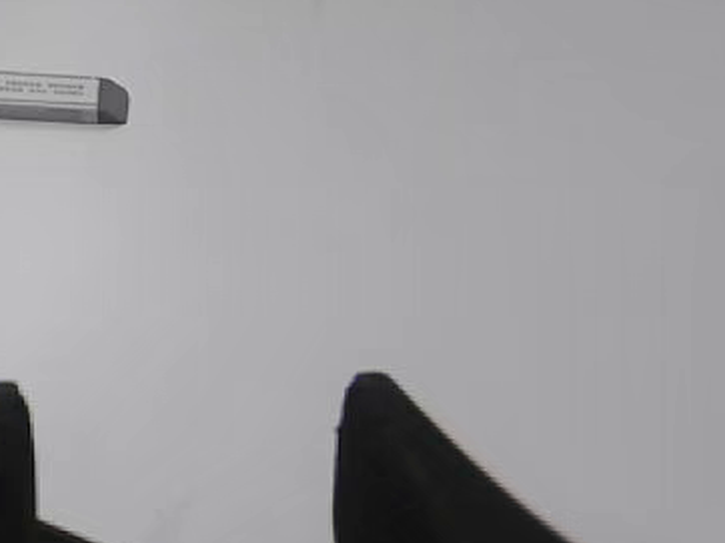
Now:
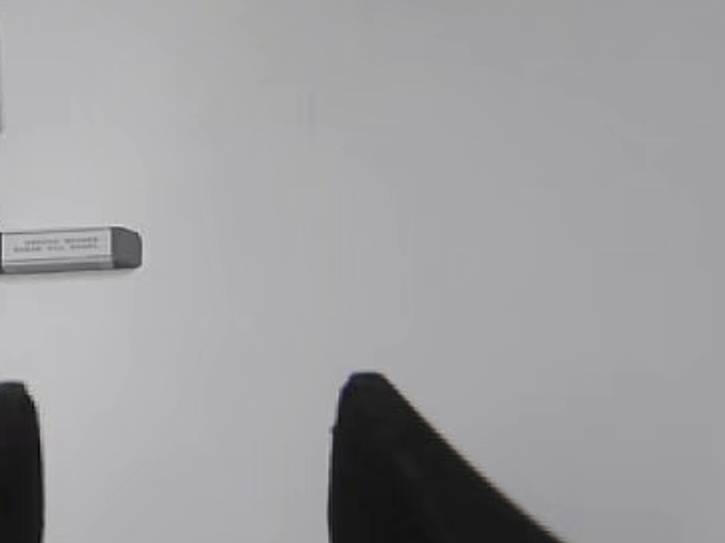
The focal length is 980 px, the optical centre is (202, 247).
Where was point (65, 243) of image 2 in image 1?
[48, 87]
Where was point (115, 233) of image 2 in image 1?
[102, 84]
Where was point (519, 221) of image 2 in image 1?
[528, 117]
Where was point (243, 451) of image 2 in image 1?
[219, 315]
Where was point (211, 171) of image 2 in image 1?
[209, 38]
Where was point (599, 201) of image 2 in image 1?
[613, 105]
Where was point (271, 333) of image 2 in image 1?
[259, 201]
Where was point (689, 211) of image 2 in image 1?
[705, 123]
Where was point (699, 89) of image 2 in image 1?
[720, 9]
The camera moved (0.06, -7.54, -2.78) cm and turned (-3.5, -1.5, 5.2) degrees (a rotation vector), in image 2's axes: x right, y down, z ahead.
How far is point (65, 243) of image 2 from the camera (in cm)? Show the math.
Match in image 1: (48, 87)
Lens distortion: small
Corrected for the turn = (48, 87) rotated by (3.5, 1.5, -5.2) degrees = (56, 39)
Shift in y = 39 - 243 = -204 px
Pixels from centre = 39 - 247 = -208 px
Depth = (focal length × move down - pixels from centre × move ahead) / shift = (980 × (-7.54) - (-208) × (-2.78)) / (-204) = (-7389.2 - 578.24) / (-204) = -7967.44 / (-204) = 39.1 cm
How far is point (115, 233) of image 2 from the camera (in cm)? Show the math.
Match in image 1: (102, 84)
Lens distortion: small
Corrected for the turn = (102, 84) rotated by (3.5, 1.5, -5.2) degrees = (110, 31)
Shift in y = 31 - 233 = -202 px
Pixels from centre = 31 - 247 = -216 px
Depth = (focal length × move down - pixels from centre × move ahead) / shift = (980 × (-7.54) - (-216) × (-2.78)) / (-202) = (-7389.2 - 600.48) / (-202) = -7989.68 / (-202) = 39.6 cm
